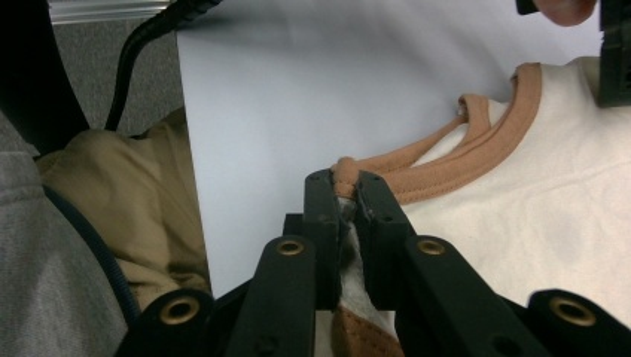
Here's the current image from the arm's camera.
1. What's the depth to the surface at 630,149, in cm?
16.7
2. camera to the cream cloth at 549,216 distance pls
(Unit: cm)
14.2
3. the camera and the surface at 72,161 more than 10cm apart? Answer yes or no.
yes
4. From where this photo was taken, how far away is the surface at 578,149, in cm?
16.4
